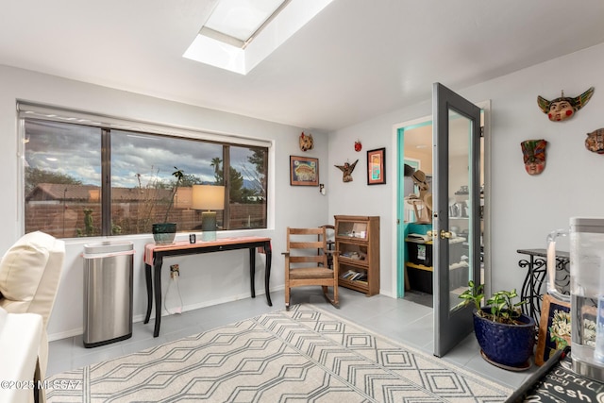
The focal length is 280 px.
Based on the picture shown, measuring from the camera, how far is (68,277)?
2.54 m

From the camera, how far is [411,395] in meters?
1.72

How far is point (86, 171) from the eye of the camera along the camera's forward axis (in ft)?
8.89

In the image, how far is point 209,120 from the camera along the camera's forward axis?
3.29 metres

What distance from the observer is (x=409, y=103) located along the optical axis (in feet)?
10.5

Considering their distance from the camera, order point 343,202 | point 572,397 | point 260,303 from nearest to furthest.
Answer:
1. point 572,397
2. point 260,303
3. point 343,202

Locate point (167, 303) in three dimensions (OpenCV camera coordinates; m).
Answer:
(-1.43, 1.08, 3.02)

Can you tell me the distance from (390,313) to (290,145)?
2467mm

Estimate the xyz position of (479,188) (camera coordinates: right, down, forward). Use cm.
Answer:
(160, -12, 256)

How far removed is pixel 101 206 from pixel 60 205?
0.30 metres

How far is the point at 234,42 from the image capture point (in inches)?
91.7

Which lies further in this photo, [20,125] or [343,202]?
[343,202]

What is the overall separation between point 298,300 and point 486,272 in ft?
6.52

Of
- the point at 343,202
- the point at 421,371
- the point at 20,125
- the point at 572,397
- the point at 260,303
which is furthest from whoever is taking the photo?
the point at 343,202

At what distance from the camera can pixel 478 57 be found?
219 centimetres

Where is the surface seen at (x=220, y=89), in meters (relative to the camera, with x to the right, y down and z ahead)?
(-0.80, -1.10, 2.78)

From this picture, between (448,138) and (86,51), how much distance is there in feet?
9.25

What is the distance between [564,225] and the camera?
2.16 metres

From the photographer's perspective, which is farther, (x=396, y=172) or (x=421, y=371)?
(x=396, y=172)

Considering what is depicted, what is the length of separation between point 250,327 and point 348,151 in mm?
2648

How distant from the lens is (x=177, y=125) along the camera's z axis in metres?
3.08

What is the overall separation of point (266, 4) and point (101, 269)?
95.9 inches

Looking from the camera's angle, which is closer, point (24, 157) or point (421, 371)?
point (421, 371)
